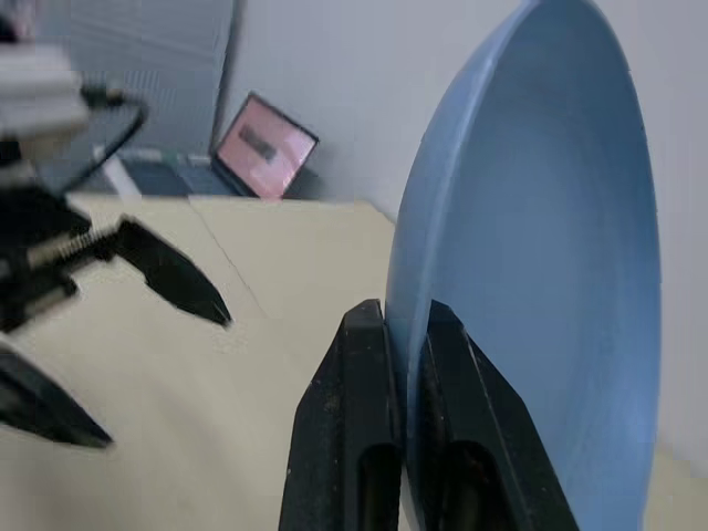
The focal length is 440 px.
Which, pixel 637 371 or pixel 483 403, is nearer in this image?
pixel 483 403

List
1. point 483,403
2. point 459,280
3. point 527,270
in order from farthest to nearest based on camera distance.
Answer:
point 527,270 → point 459,280 → point 483,403

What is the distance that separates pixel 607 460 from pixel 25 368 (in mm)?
225

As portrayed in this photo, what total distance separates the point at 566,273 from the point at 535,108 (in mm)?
71

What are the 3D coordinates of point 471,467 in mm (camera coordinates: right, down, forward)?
(17, 28, 61)

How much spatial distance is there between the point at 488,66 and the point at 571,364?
0.470 feet

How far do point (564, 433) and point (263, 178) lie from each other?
895mm

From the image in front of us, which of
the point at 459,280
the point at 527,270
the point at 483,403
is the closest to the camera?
the point at 483,403

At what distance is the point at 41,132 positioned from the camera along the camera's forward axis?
5.69 inches

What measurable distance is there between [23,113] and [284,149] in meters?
0.86

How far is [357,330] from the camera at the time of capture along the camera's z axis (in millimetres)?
73

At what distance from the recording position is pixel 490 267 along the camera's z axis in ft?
0.44

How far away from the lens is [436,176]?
71 mm

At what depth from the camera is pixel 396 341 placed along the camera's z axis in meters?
0.07

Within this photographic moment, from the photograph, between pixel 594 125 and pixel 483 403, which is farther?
pixel 594 125

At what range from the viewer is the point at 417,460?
0.227 feet

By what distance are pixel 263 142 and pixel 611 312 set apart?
3.041ft

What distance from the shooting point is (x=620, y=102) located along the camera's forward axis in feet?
0.51

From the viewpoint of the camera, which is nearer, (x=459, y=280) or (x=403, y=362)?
(x=403, y=362)

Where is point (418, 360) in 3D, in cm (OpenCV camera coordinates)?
(1.1, 1.5, 7.1)

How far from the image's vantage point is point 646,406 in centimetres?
18.5

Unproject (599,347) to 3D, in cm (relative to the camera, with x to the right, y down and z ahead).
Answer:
(10.7, 3.5, 18.6)

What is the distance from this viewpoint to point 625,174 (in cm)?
18.0
